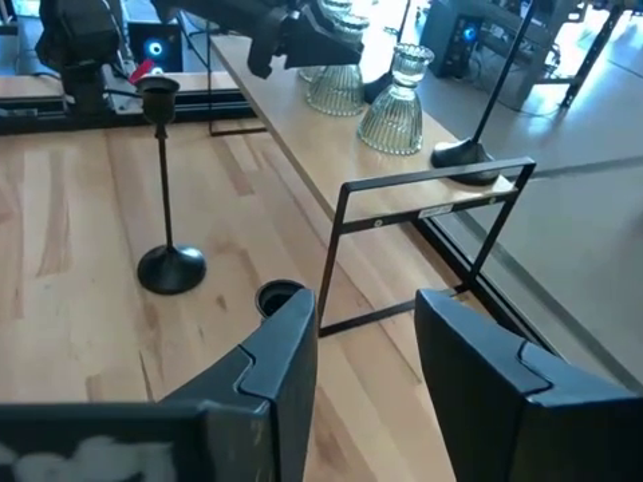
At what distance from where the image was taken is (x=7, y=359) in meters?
0.368

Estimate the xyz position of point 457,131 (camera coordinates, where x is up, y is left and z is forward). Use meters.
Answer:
(0.697, -0.869, 2.753)

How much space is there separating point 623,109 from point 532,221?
7.497ft

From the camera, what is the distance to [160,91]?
335 millimetres

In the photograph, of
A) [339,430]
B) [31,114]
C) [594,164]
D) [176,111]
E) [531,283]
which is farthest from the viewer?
[594,164]

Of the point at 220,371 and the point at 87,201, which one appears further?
the point at 87,201

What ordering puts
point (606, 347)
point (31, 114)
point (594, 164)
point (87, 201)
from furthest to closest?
point (594, 164), point (606, 347), point (31, 114), point (87, 201)

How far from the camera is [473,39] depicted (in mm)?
3275

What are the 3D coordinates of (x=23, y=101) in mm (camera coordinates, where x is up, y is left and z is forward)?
(200, 426, 628)

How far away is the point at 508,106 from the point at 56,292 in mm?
3442

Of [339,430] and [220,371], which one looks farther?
[339,430]

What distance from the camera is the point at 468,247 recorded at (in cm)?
54.1

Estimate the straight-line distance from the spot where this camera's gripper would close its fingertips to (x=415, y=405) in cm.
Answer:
32.2

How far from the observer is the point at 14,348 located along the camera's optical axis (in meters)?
0.377

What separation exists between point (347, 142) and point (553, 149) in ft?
9.419

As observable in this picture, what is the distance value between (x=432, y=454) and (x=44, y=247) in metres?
0.433

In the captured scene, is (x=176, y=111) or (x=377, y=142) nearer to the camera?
(x=377, y=142)

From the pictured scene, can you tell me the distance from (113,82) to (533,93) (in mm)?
3686

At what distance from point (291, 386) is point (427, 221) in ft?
1.725

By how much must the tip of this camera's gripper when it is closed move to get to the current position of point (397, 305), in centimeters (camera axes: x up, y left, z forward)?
(-5.3, -6.9, 36.7)

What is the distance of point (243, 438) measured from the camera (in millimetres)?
41

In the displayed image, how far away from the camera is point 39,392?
0.353 m

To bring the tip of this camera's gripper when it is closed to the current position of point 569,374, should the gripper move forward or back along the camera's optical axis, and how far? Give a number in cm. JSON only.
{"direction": "back", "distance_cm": 4.4}

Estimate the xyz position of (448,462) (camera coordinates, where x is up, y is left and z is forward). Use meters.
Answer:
(-0.185, -0.106, 0.359)

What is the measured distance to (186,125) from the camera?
2.272ft

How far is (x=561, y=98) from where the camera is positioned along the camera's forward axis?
3545 millimetres

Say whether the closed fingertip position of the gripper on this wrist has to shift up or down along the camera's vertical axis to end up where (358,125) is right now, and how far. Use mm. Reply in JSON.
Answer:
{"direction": "up", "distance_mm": 141}
